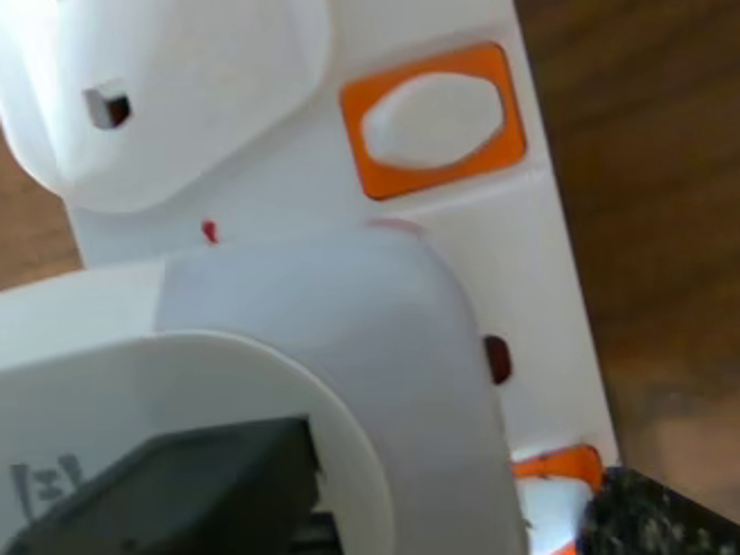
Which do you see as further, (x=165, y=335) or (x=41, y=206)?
(x=41, y=206)

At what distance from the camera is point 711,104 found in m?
0.115

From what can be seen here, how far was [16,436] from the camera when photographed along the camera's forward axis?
0.069 meters

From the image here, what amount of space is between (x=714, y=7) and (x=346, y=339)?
0.080 metres

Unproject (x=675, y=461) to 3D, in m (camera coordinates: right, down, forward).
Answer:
(0.047, 0.029, 0.124)

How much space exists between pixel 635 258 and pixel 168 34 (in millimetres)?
76

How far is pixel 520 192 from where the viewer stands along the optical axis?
0.099 m

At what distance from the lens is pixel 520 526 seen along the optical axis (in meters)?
0.071

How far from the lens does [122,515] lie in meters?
0.048

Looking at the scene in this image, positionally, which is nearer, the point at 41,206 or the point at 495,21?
the point at 495,21

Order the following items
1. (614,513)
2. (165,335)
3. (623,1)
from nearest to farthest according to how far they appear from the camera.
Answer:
(165,335) < (614,513) < (623,1)

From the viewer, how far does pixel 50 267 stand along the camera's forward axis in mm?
130

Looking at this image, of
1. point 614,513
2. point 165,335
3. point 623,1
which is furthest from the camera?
point 623,1

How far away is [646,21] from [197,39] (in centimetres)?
6.5

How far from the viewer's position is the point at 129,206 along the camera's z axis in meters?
0.097

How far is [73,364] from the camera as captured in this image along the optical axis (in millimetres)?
67

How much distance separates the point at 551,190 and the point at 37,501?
2.85 inches

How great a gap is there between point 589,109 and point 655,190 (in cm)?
1.5

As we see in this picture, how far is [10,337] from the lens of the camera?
0.229 ft

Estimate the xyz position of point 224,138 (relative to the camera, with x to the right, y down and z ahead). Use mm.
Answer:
(-19, -18, 93)

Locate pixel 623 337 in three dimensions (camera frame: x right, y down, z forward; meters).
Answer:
(0.038, 0.009, 0.121)

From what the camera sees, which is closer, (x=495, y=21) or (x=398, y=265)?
(x=398, y=265)

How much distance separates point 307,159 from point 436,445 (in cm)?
4.3
